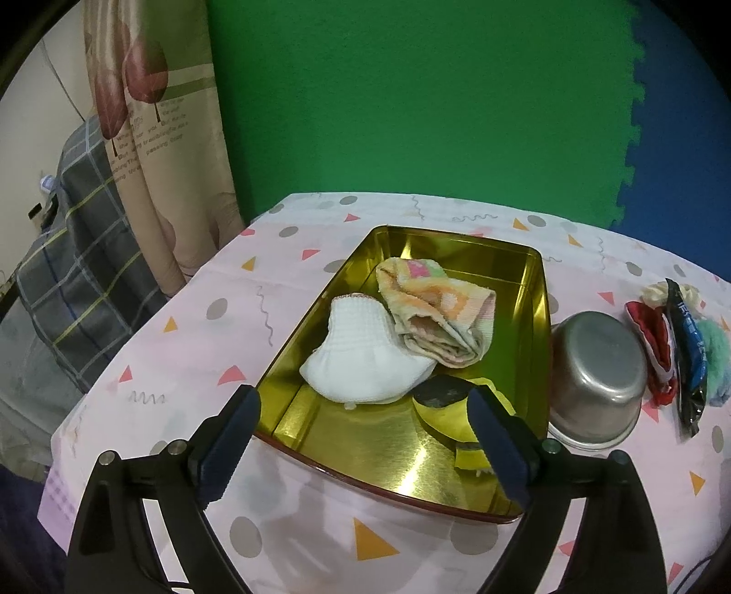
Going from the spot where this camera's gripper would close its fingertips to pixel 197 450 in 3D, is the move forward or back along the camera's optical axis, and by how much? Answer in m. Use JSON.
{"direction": "back", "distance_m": 0.064}

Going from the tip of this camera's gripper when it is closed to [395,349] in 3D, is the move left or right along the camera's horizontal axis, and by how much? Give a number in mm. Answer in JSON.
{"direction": "right", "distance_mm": 23}

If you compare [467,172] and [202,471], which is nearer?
[202,471]

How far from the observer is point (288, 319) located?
27.7cm

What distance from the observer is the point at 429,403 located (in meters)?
0.178

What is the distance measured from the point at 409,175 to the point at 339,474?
450 millimetres

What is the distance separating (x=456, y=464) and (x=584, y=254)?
1.082 ft

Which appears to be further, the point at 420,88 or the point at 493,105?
the point at 420,88

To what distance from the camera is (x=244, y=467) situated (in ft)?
0.566

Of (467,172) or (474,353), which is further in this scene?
(467,172)

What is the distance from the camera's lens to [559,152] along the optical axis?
0.301 m

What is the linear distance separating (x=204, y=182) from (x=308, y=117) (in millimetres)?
230

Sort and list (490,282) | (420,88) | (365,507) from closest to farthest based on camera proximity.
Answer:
(365,507) → (490,282) → (420,88)

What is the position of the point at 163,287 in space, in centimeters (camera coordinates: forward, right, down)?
(44.1, -38.5, -4.3)

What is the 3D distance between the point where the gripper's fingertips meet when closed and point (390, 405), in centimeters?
8.1

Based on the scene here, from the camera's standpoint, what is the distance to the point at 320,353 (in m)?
0.206

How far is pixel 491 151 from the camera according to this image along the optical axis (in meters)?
0.352

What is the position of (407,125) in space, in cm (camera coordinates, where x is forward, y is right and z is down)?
(38.0, 7.0, -29.7)

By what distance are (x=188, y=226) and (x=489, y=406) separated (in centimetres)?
49.9

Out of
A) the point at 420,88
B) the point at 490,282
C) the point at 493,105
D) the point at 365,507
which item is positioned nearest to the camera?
the point at 365,507

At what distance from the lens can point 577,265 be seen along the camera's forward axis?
280 mm

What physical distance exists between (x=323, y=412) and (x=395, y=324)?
8.6cm

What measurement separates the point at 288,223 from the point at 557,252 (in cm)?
40.8

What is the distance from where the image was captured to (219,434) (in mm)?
75

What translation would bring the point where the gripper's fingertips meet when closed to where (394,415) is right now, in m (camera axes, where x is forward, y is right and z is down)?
(0.064, 0.022, 0.042)

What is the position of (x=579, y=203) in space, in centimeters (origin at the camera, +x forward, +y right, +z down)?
(33.5, 34.9, -17.3)

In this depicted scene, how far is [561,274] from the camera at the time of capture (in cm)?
27.3
